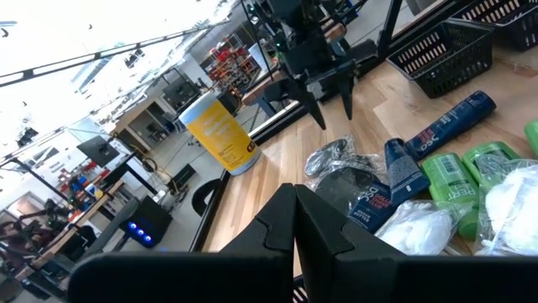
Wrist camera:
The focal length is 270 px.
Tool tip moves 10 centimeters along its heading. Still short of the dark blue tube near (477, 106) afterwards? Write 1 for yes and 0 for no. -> 1
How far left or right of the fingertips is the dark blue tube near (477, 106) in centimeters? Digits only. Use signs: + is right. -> 22.9
